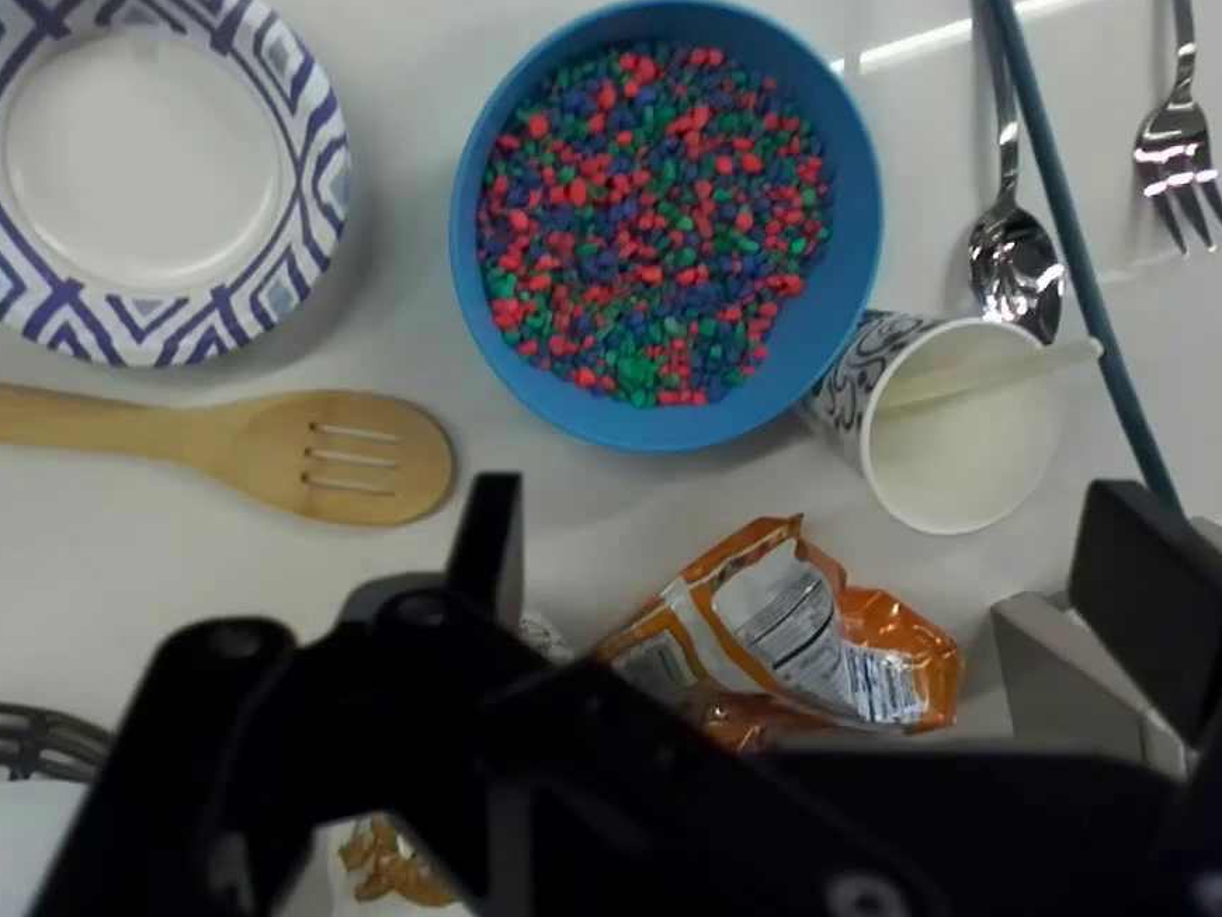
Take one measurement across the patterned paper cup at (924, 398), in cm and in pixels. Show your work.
True span ~ 9.3 cm
Edge pixels: (849, 344), (1038, 480)
Span in pixels = sqrt((1038 - 849)**2 + (480 - 344)**2) = 233 px
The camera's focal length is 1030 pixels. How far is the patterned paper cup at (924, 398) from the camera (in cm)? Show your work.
Depth = focal length * true span / span in pixels = 1030 * 9.3 / 233 = 41.1 cm
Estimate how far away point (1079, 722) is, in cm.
51.9
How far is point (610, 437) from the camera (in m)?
0.412
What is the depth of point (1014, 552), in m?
0.562
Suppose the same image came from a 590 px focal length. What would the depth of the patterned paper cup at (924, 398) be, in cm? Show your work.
Depth = focal length * true span / span in pixels = 590 * 9.3 / 233 = 23.5 cm
